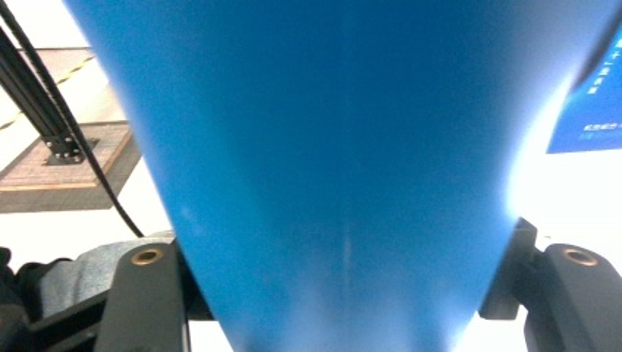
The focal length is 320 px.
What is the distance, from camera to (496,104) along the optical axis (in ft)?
0.130

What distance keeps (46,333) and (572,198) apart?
12.34 inches

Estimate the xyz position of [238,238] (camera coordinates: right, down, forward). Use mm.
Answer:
(-12, 11, 54)

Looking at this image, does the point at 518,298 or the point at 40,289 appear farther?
the point at 40,289

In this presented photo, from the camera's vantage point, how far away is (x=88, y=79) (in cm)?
207.8

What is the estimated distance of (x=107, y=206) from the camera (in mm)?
1210

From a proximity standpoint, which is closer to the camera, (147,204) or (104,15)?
(104,15)

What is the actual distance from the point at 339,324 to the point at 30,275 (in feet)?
1.252

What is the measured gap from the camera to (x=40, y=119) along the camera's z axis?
1.311 metres

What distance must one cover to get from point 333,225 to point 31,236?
1.470 metres

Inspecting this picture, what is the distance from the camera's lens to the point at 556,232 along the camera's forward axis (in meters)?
0.222

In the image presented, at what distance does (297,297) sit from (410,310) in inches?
0.90

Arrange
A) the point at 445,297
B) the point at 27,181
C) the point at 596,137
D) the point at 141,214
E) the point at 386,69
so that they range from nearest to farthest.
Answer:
1. the point at 386,69
2. the point at 445,297
3. the point at 596,137
4. the point at 141,214
5. the point at 27,181

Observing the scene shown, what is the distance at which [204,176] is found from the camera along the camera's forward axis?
0.047m

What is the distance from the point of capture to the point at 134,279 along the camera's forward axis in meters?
0.065

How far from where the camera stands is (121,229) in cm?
112.1

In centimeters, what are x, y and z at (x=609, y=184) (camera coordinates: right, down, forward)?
(23.9, 0.7, 25.3)

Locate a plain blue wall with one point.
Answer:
(330, 147)
